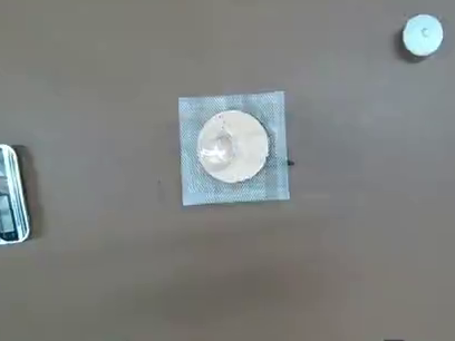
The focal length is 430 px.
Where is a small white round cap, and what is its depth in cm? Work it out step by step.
Pixel: (424, 29)
Endpoints: (423, 15), (423, 56)
Apparent span = 56 - 15 = 41 px
Physical span ≈ 5.3 cm
Depth = focal length · physical span / apparent span = 430 · 5.3 / 41 = 55.6 cm
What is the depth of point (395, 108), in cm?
60.8
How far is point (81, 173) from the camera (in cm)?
65.2
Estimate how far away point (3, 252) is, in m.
0.67
